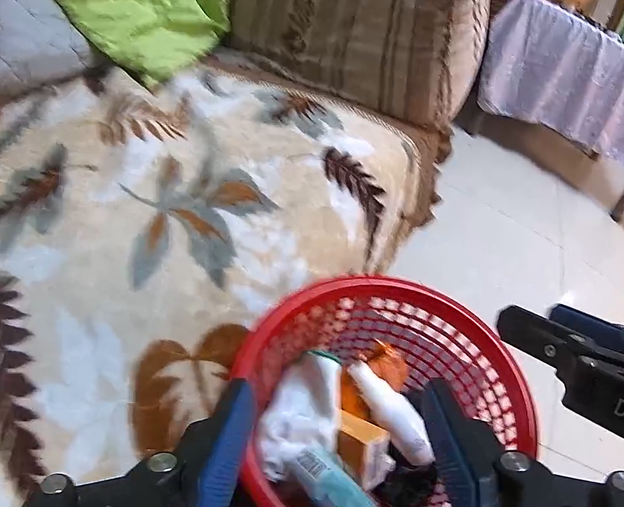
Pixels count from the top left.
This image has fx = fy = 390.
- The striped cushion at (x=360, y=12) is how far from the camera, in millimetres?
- 495 millimetres
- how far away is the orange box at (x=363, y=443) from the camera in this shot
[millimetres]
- 236 millimetres
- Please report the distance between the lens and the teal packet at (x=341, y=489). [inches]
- 8.0 inches
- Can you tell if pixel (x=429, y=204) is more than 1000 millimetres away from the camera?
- no
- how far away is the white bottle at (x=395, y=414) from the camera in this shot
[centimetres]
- 26.9 centimetres
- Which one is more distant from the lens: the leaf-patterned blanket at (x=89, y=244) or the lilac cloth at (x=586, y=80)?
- the lilac cloth
